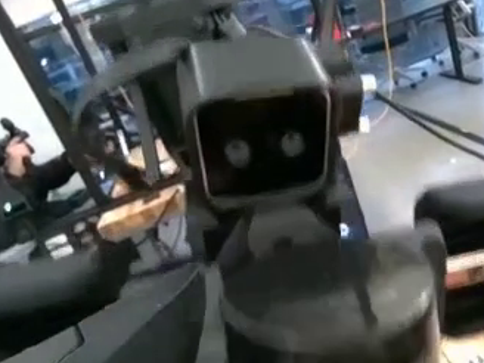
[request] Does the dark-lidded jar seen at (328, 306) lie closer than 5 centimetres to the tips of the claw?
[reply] Yes.
